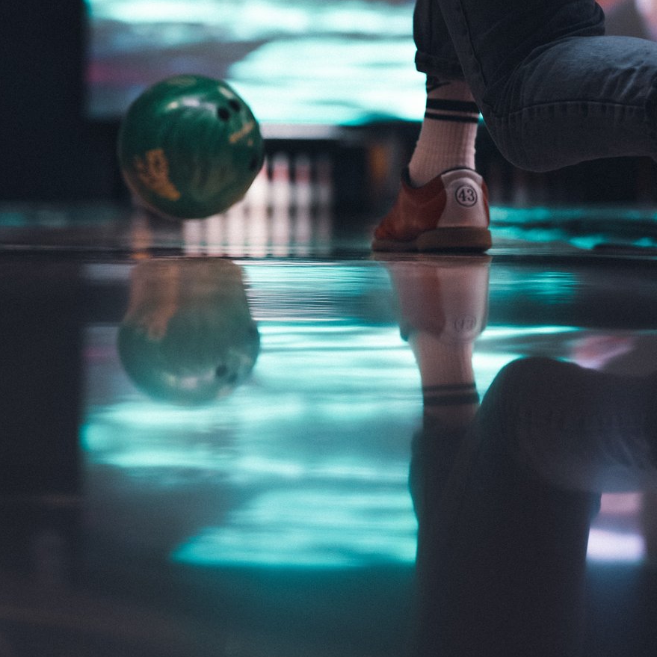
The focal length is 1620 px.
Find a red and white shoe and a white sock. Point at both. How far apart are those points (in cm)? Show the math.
Red and white shoe: pixel (437, 216), depth ≈ 220.5 cm
White sock: pixel (445, 131), depth ≈ 218.5 cm
Difference across the image ≈ 11.5 cm
Depth difference = 220.5 − 218.5 = 2.0 cm
Straight-line distance = √(difference across the image² + depth difference²) = √(11.5² + 2.0²) = 11.7 cm
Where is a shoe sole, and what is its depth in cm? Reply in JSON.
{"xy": [440, 241], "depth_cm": 221.6}
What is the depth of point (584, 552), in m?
0.995
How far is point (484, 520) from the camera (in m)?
1.014
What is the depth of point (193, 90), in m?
3.008
